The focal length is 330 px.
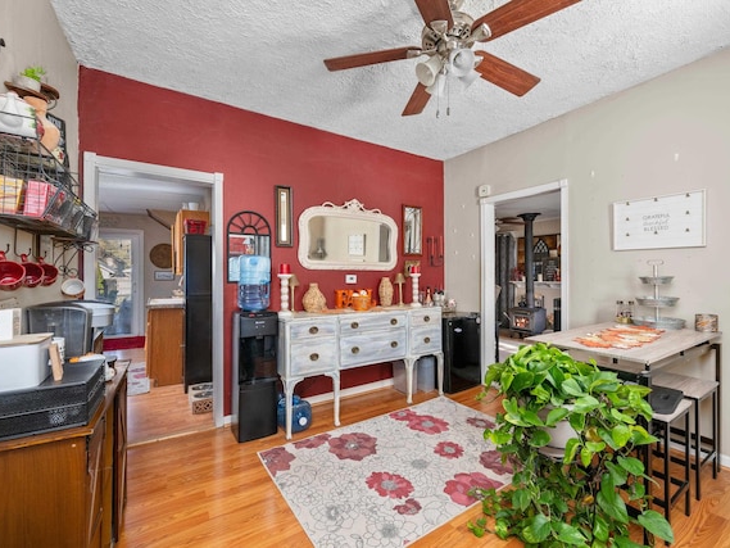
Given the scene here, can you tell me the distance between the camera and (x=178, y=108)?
2.63 metres

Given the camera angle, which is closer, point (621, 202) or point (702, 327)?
point (702, 327)

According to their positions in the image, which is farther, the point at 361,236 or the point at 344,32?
the point at 361,236

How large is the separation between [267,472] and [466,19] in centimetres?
274

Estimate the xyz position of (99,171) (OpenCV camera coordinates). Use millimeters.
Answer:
(-1856, -719, 2393)

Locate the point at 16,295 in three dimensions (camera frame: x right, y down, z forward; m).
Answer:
(-1.44, 0.09, 1.43)

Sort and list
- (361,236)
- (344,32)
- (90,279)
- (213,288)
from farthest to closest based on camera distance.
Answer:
(361,236)
(213,288)
(90,279)
(344,32)

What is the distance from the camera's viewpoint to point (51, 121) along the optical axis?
169 cm

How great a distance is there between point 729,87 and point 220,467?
4.08m

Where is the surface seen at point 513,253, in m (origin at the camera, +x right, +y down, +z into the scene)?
(3.23, -0.44, 7.13)

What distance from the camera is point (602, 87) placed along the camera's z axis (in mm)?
2506

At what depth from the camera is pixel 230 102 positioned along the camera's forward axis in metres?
2.77

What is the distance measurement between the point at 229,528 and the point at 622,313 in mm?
2931

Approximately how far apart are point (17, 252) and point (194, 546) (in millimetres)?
1512

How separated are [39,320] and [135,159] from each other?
1534mm

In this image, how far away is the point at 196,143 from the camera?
2.70 metres

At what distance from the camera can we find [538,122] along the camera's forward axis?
3.07 meters

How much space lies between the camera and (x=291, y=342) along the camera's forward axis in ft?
8.58

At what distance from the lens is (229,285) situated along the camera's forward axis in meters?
2.84

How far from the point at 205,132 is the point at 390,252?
2.06 metres

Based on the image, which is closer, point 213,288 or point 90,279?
point 90,279

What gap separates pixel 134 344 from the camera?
20.0 feet

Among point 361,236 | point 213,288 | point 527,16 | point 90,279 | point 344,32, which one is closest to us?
point 527,16
